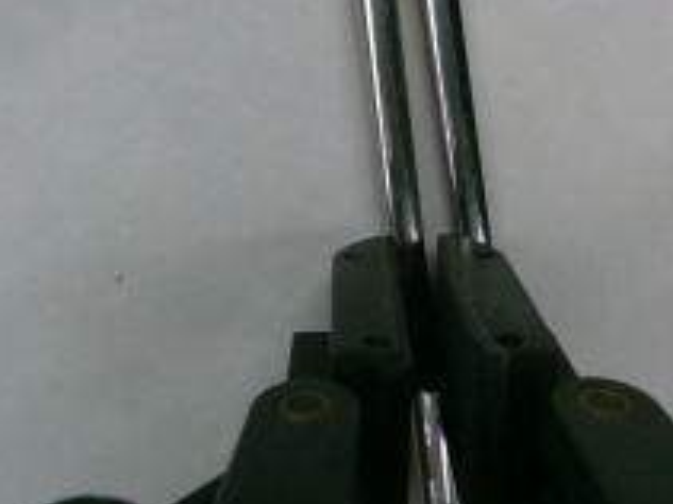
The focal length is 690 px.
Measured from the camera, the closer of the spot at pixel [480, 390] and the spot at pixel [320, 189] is the spot at pixel [480, 390].
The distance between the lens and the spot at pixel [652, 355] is 10.8cm.
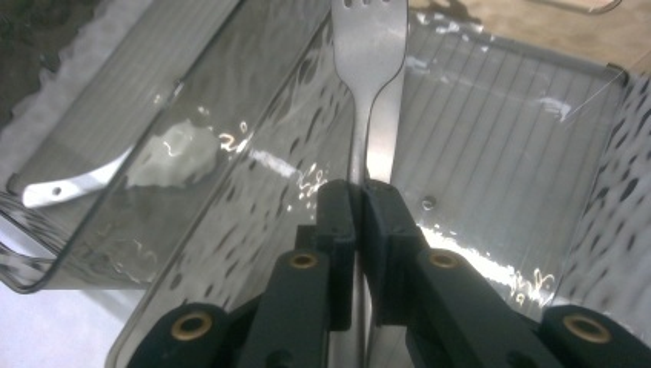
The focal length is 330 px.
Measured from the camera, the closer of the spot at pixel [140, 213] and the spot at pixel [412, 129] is the spot at pixel [140, 213].
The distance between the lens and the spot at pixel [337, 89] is 19.5cm.
